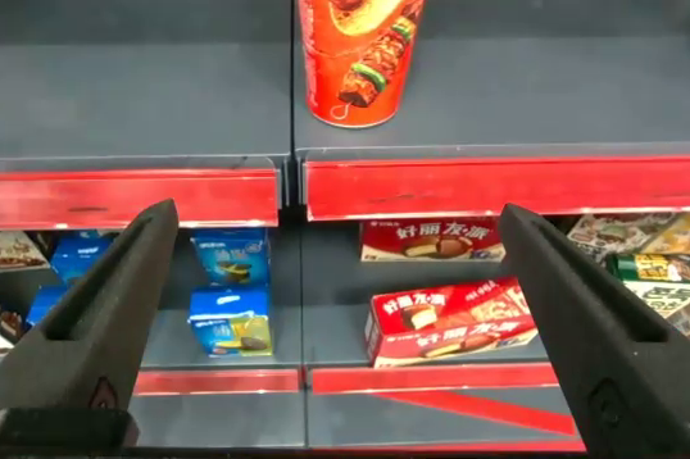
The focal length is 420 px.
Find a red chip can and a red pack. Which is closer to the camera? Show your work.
Red chip can: pixel (359, 30), depth ≈ 24.1 cm
Red pack: pixel (436, 323), depth ≈ 52.0 cm
Comparison: 24.1 < 52.0
Closer to the camera: red chip can
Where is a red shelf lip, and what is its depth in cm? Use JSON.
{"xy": [223, 196], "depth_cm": 28.4}
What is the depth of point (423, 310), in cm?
53.1
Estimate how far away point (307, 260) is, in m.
0.693
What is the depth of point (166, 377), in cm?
59.3
